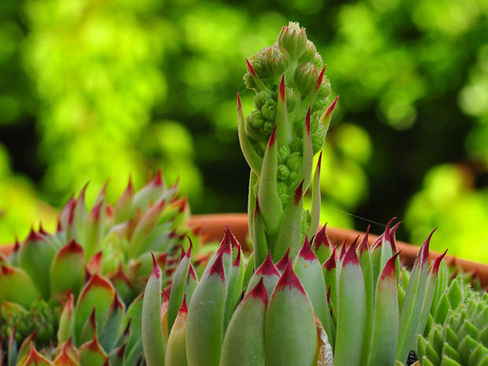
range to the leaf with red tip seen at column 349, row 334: 213mm
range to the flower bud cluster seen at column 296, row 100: 221mm
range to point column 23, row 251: 330mm
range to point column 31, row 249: 329mm
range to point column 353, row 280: 212mm
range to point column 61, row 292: 328mm
